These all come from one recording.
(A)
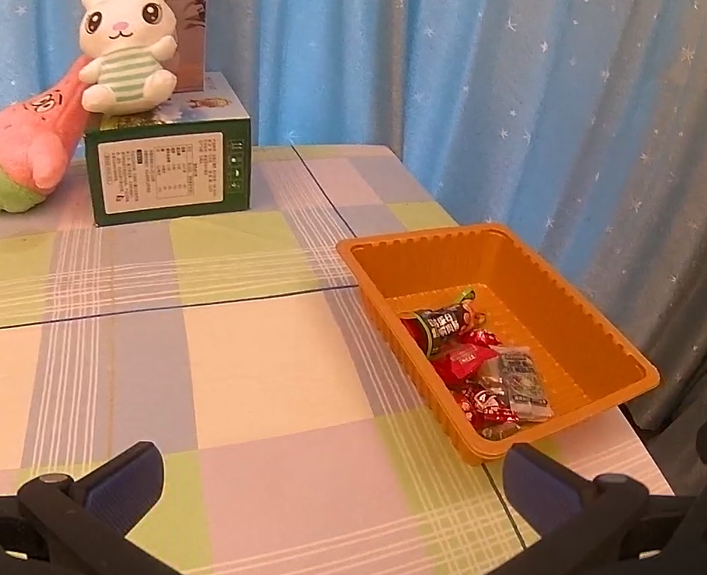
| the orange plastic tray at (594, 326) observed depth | 18.8 in |
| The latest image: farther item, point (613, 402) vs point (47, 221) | Point (47, 221) |
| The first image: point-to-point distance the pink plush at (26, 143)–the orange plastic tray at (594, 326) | 27.8 in |
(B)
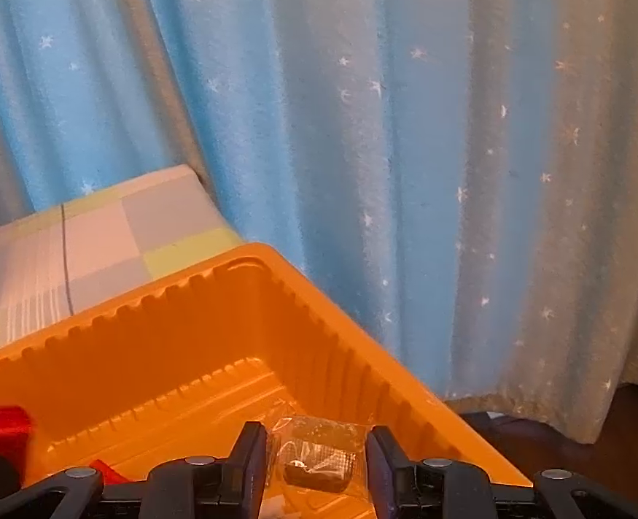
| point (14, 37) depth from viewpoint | 24.9 in |
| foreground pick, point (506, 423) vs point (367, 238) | Point (367, 238) |
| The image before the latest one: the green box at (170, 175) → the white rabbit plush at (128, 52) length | 6.5 in |
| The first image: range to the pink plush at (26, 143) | 22.5 in |
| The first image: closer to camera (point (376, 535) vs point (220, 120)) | Point (376, 535) |
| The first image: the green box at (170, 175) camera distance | 24.0 in |
